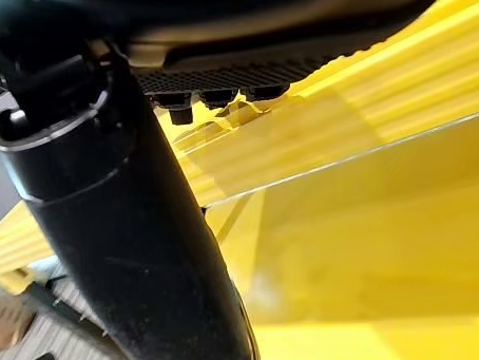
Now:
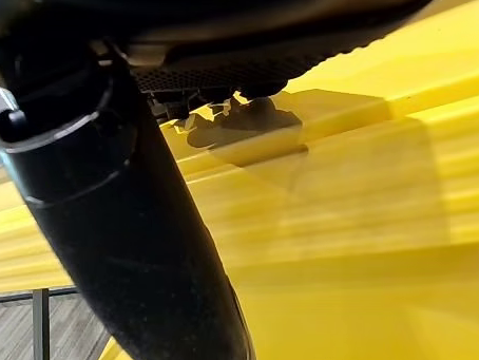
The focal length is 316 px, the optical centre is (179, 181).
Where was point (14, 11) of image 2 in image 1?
on the gripper
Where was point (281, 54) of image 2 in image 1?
on the gripper
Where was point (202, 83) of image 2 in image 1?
on the gripper
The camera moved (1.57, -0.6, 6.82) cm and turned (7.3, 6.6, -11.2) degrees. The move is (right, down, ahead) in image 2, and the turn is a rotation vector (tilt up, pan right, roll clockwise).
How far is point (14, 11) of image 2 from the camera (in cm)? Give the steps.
Match in image 1: it moves with the camera, so can't triangulate
Depth ≈ 5.2 cm
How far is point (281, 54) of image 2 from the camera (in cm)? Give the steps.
Match in image 1: it moves with the camera, so can't triangulate
Depth ≈ 5.9 cm
